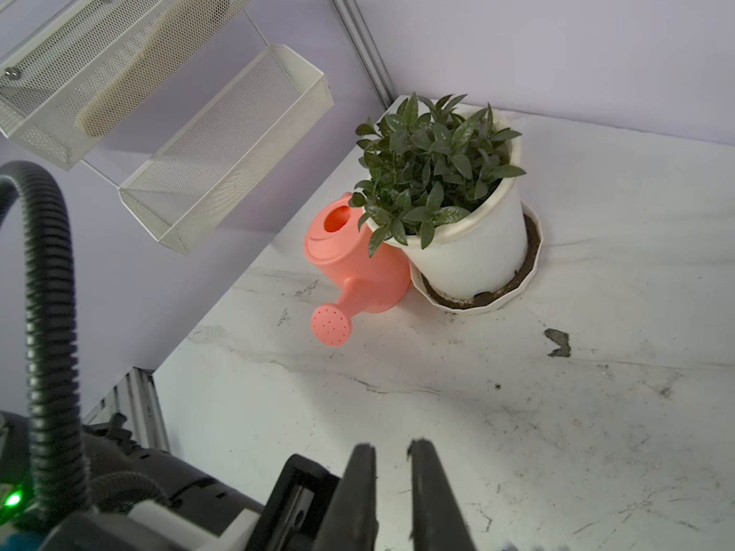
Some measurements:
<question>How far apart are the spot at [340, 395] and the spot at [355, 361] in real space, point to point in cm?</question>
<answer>4.1</answer>
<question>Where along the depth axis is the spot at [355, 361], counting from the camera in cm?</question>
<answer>46.1</answer>
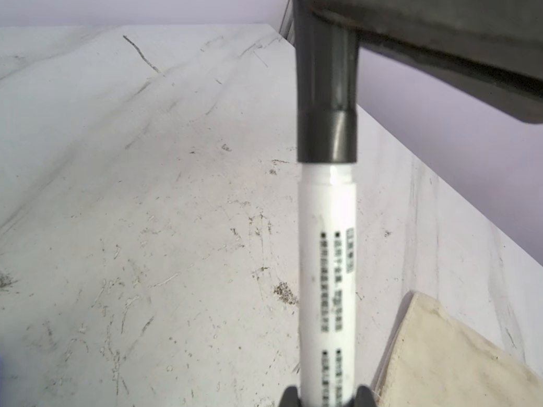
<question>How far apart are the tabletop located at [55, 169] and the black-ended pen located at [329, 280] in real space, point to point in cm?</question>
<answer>30.4</answer>
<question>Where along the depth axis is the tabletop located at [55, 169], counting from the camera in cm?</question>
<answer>31.3</answer>
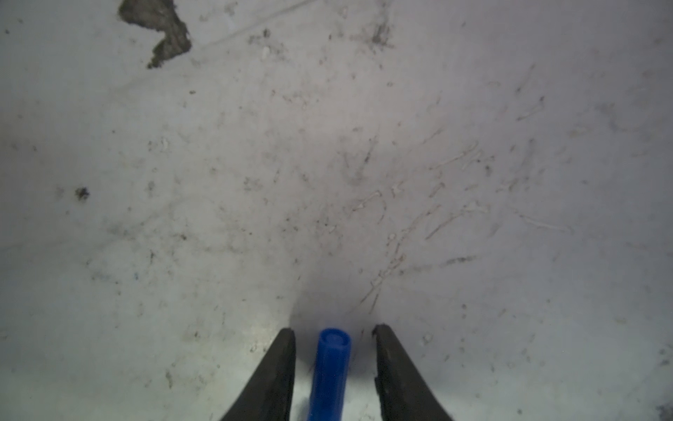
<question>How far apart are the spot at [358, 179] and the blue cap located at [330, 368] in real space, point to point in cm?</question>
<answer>6.8</answer>
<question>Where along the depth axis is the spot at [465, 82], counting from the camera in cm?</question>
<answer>8.9</answer>
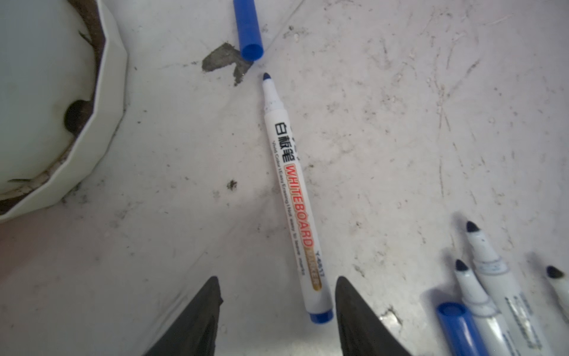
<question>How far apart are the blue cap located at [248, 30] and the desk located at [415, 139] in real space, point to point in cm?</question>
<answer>11.3</answer>
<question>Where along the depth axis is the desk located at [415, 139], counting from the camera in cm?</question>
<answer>11.6</answer>
